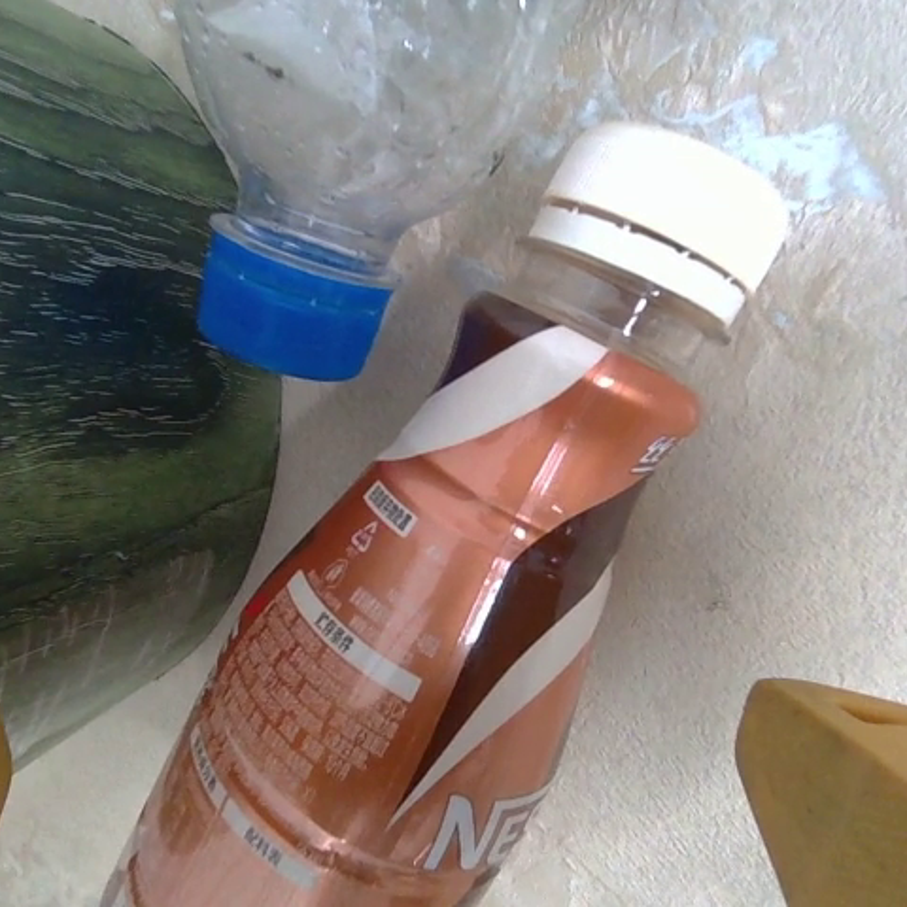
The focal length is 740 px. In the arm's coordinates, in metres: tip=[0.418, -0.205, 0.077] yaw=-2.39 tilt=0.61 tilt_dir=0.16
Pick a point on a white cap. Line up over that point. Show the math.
White cap: pixel (662, 216)
Where the gripper would land: (378, 706)
Offset right in the image ≈ 0.028 m
Offset up in the image ≈ 0.064 m
Image right, in the arm's axes = (cos(yaw), sin(yaw)) = (cos(-2.39), sin(-2.39)) = (-0.731, -0.683)
Image up, in the arm's axes = (-sin(yaw), cos(yaw)) = (0.683, -0.731)
Move = offset right × image right + offset up × image up = 0.028 × (-0.731, -0.683) + 0.064 × (0.683, -0.731) = (0.023, -0.066) m
Target = tip + move = (0.418, -0.205) + (0.023, -0.066) = (0.441, -0.271) m
Length of the move = √(0.023² + (-0.066)²) = 0.070 m
Lined up to begin with (within 0.02 m)? 0.070 ≥ 0.02, so no
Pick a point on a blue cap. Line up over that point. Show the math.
Blue cap: pixel (295, 307)
Where the gripper would land: (378, 706)
Offset right in the image ≈ -0.021 m
Offset up in the image ≈ 0.052 m
Image right, in the arm's axes = (cos(yaw), sin(yaw)) = (cos(-2.39), sin(-2.39)) = (-0.731, -0.683)
Image up, in the arm's axes = (-sin(yaw), cos(yaw)) = (0.683, -0.731)
Move = offset right × image right + offset up × image up = -0.021 × (-0.731, -0.683) + 0.052 × (0.683, -0.731) = (0.051, -0.024) m
Target = tip + move = (0.418, -0.205) + (0.051, -0.024) = (0.469, -0.229) m
Length of the move = √(0.051² + (-0.024)²) = 0.056 m
Lined up to begin with (within 0.02 m)? 0.056 ≥ 0.02, so no
